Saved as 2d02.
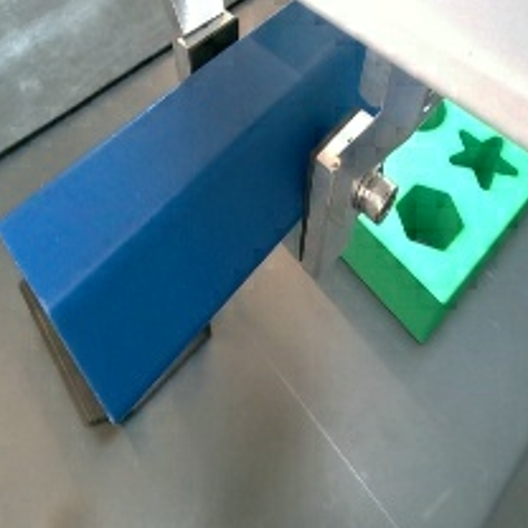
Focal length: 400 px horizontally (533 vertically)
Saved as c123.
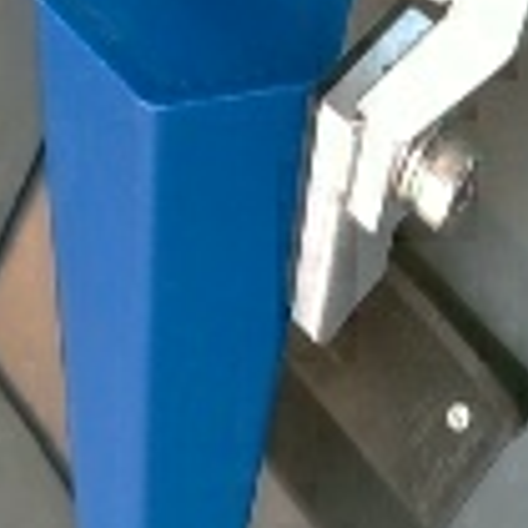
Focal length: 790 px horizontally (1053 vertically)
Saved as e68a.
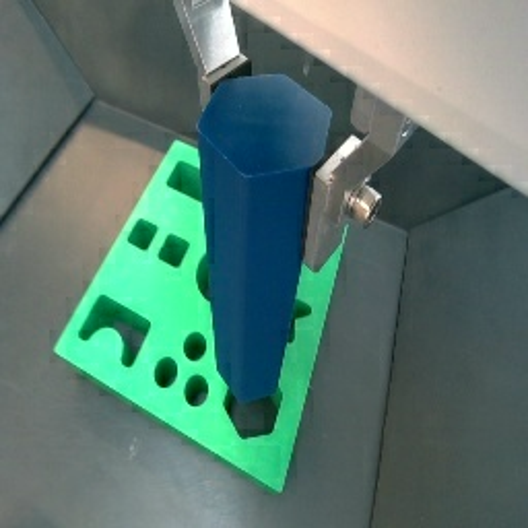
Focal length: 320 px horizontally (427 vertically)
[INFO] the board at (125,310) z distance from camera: 32.9 centimeters
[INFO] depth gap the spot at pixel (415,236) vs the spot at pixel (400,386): 8.1 centimeters
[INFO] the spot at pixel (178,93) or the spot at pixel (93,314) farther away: The spot at pixel (178,93)
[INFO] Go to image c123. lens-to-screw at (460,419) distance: 38.7 centimeters
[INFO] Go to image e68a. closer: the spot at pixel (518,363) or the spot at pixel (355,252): The spot at pixel (518,363)
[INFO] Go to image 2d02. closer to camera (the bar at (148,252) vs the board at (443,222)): The bar
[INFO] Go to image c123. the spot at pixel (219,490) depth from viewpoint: 17.0 centimeters
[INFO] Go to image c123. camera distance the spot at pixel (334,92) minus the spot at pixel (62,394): -38.7 centimeters
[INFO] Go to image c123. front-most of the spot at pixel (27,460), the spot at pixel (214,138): The spot at pixel (214,138)
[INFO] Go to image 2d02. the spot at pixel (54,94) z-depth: 44.6 centimeters
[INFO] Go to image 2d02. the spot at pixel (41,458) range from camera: 28.8 centimeters
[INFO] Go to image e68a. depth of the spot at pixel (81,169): 44.7 centimeters
